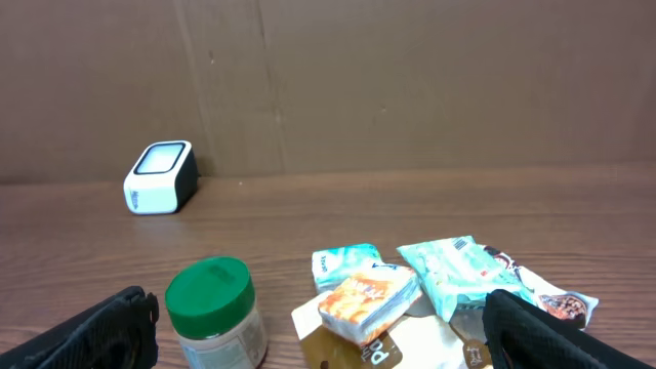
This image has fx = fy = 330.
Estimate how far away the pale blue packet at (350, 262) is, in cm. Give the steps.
True span ≈ 7.3 cm
Edge pixels: (313, 274), (379, 254)
Span in pixels = √((379 - 313)² + (274 - 254)²) = 69 px
Depth = focal length × true span / span in pixels = 330 × 7.3 / 69 = 34.9 cm
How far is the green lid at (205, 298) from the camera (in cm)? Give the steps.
True span ≈ 6.2 cm
Edge pixels: (167, 309), (252, 285)
Span in pixels = √((252 - 167)² + (309 - 285)²) = 88 px
Depth = focal length × true span / span in pixels = 330 × 6.2 / 88 = 23.2 cm
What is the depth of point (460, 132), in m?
0.584
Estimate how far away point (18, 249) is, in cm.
49.4
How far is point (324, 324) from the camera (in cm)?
27.2
